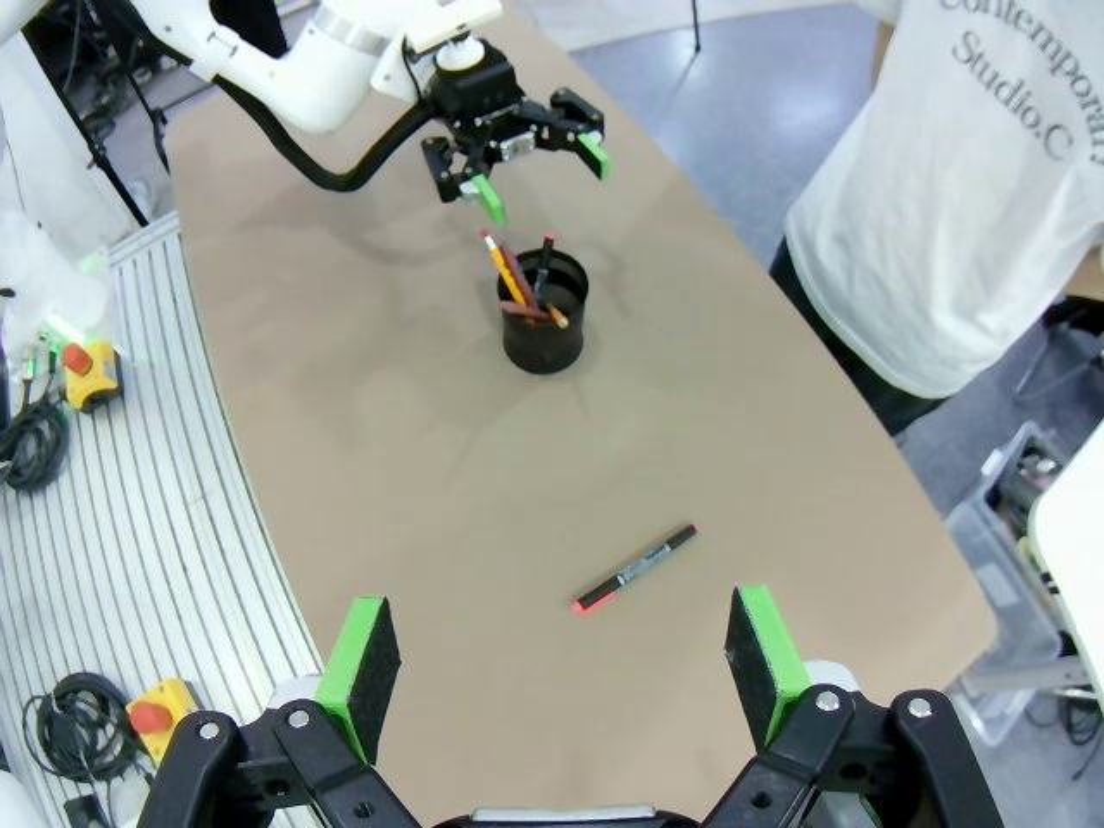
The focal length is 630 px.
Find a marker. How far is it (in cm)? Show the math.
Pixel: (637, 566)
Edges: (575, 610), (695, 529)
Apparent size = sqrt((695 - 575)^2 + (610 - 529)^2) = 145 px
Physical size ≈ 13.2 cm
Distance = focal length * physical size / apparent size = 630 * 13.2 / 145 = 57.4 cm
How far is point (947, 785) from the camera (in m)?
0.07
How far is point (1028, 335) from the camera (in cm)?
174.1
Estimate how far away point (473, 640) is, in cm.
53.1
